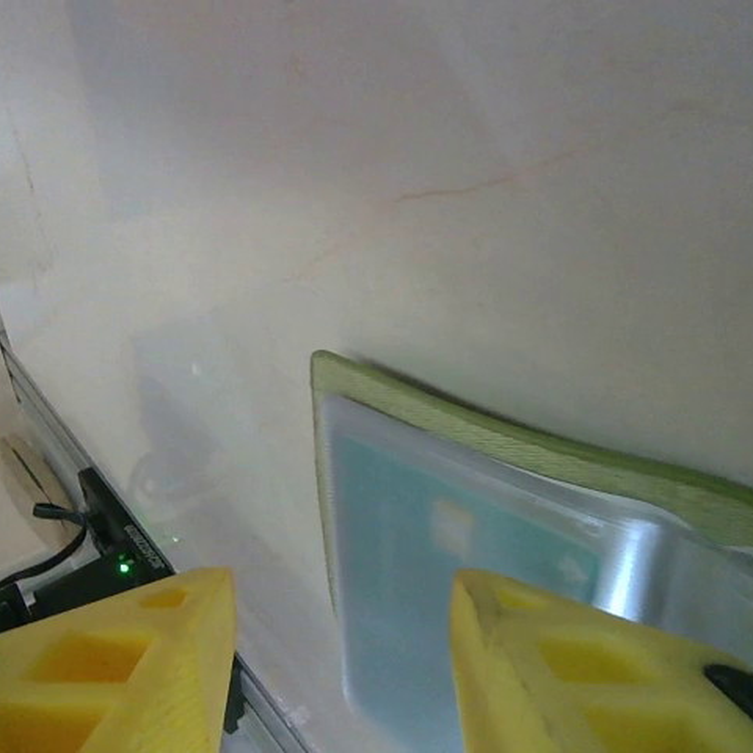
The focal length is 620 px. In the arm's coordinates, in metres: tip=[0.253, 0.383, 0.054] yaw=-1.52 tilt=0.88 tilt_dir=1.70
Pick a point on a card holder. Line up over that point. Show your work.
Card holder: pixel (542, 452)
Spot straight below the gripper: (477, 506)
Gap right in the picture ~ 0.009 m
Gap up in the picture ~ 0.018 m
Picture right, in the arm's axes = (cos(yaw), sin(yaw)) = (cos(-1.52), sin(-1.52)) = (0.051, -0.999)
Picture up, in the arm's axes = (-sin(yaw), cos(yaw)) = (0.999, 0.051)
Move = gap right * picture right + gap up * picture up = 0.009 * (0.051, -0.999) + 0.018 * (0.999, 0.051) = (0.018, -0.008) m
Target = tip + move = (0.253, 0.383) + (0.018, -0.008) = (0.271, 0.375) m
Distance to move = sqrt(0.018**2 + (-0.008)**2) = 0.01970 m
Lined up before the move (within 0.02 m)? 0.01970 < 0.02, so yes
